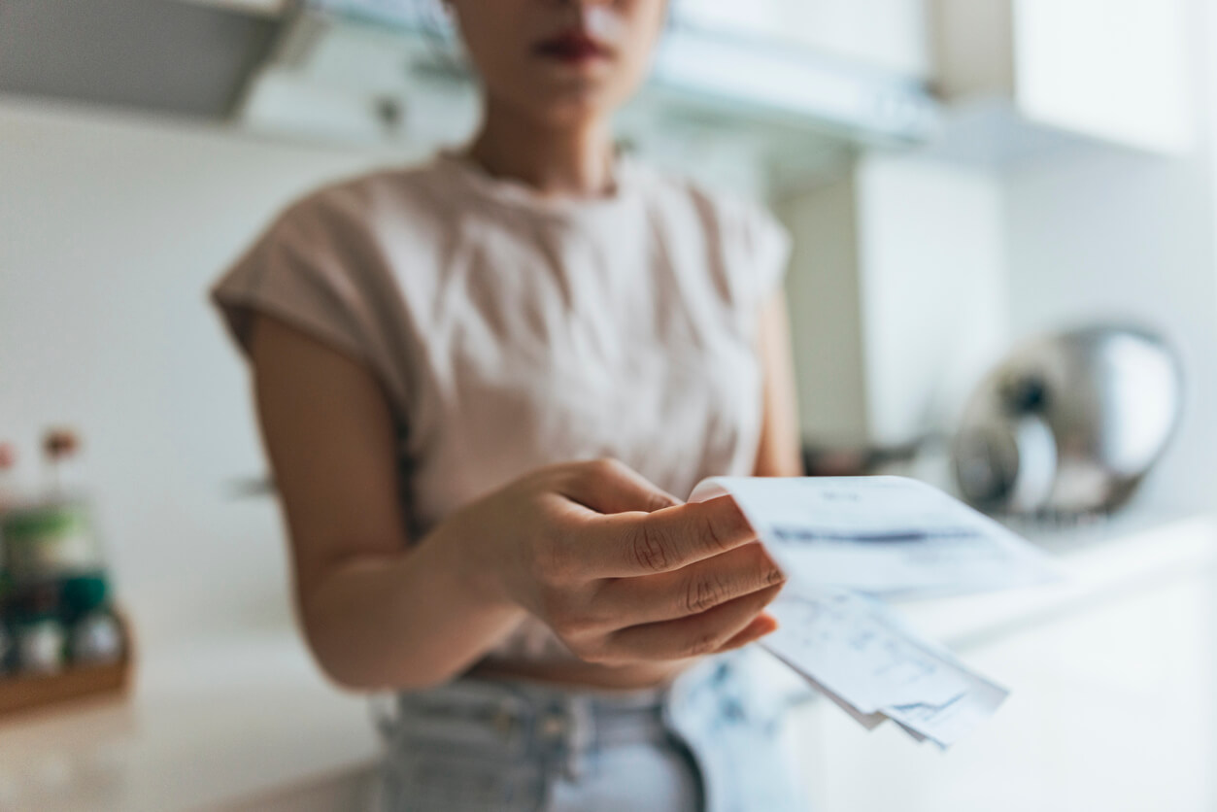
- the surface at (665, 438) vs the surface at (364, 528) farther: the surface at (665, 438)
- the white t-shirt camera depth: 27.3 inches
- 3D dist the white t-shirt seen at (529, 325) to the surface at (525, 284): 1.4 inches
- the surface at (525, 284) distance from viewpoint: 27.9 inches
